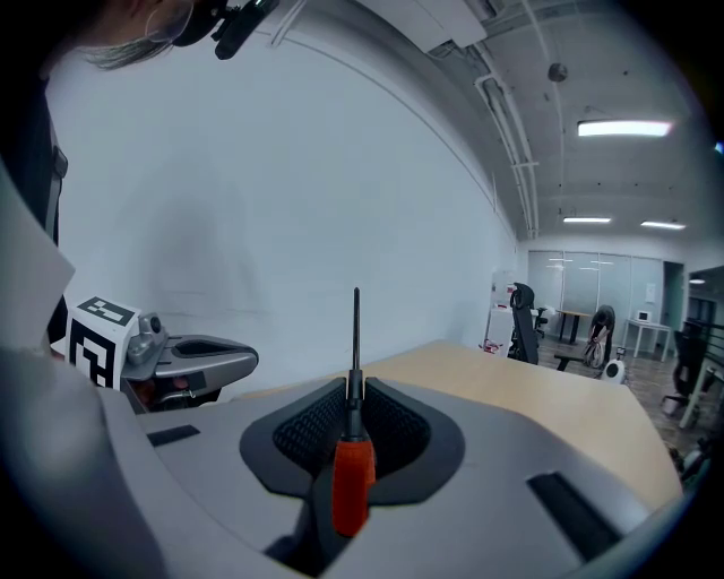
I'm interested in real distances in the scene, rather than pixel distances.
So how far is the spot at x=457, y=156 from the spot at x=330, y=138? about 1.146 m
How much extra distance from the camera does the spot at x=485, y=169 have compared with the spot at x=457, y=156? about 0.527 m
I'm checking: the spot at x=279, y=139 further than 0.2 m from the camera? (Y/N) Y
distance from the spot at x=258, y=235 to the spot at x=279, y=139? about 0.299 m
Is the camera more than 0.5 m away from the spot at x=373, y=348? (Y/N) Y
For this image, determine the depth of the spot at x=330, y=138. about 0.460 m
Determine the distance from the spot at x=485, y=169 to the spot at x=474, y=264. about 1.423 m
